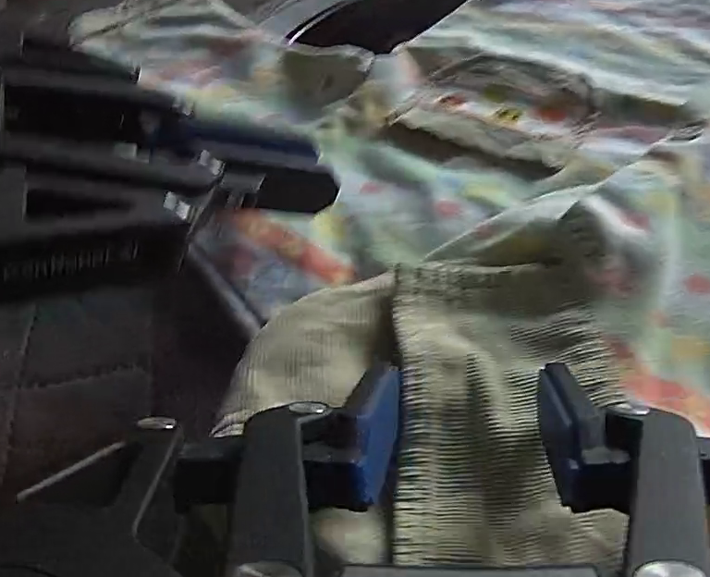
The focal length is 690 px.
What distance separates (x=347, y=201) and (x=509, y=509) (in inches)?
5.55

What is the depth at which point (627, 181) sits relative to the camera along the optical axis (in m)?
0.23

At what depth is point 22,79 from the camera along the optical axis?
18.3 centimetres

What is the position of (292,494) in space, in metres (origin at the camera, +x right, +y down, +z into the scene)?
(-0.008, 0.024, 0.077)

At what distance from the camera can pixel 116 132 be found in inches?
8.12

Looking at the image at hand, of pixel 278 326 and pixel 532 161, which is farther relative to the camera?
pixel 532 161

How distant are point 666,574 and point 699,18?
36.9cm

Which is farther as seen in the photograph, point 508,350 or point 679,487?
point 508,350

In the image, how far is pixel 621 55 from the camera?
0.32 metres

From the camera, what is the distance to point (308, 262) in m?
0.24

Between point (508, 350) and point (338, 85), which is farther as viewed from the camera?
point (338, 85)

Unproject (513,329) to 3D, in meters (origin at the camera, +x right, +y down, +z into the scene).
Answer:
(0.046, 0.012, 0.197)

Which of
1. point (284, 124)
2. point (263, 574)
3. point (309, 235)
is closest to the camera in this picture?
point (263, 574)

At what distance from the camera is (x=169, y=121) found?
0.20 metres

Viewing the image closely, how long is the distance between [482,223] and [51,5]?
46.2 cm

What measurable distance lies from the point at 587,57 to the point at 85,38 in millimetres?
324

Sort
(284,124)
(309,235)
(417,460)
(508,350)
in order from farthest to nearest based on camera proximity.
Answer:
(284,124) → (309,235) → (508,350) → (417,460)

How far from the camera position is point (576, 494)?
0.09m

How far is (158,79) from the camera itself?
36.2 centimetres

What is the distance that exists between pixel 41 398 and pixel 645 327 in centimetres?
19.9

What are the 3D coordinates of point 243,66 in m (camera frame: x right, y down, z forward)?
(-0.063, -0.119, 0.358)

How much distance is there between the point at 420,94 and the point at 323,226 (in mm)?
101

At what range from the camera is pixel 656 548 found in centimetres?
6.1
